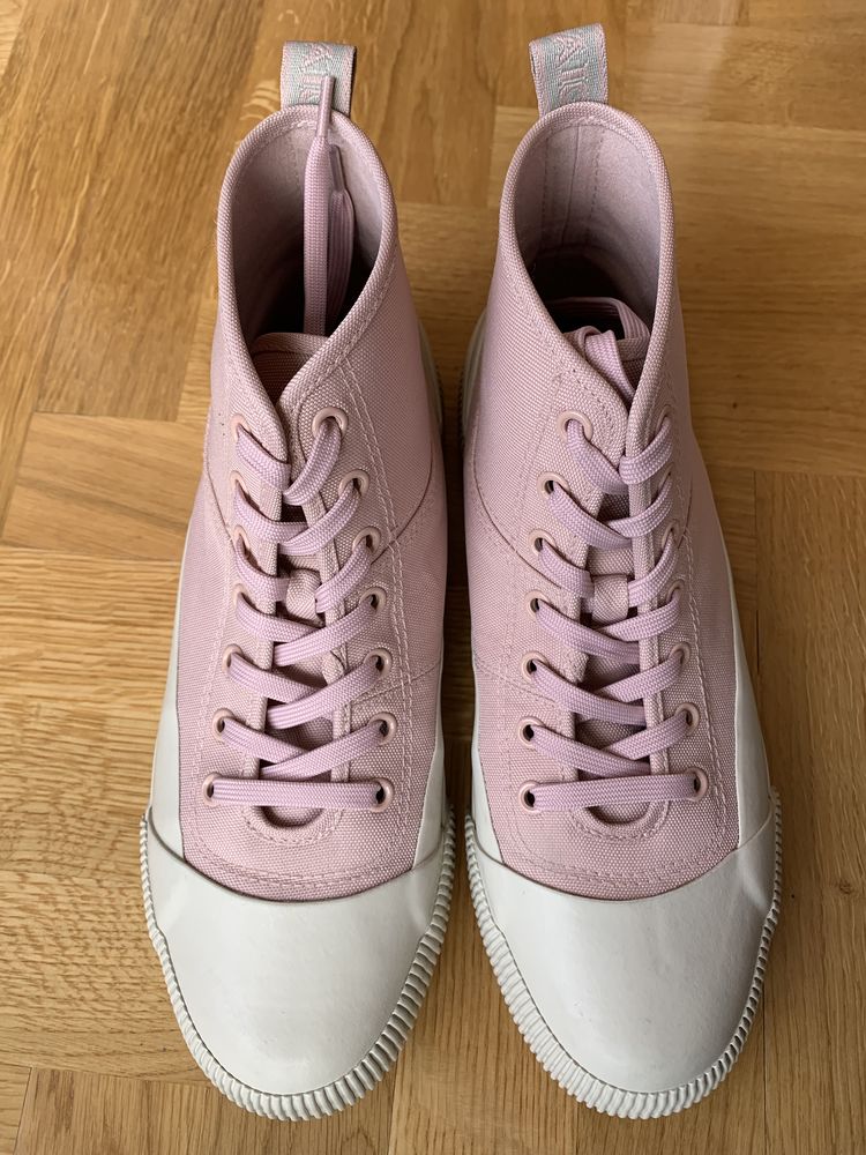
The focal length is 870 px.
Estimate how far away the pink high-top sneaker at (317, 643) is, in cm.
25.4
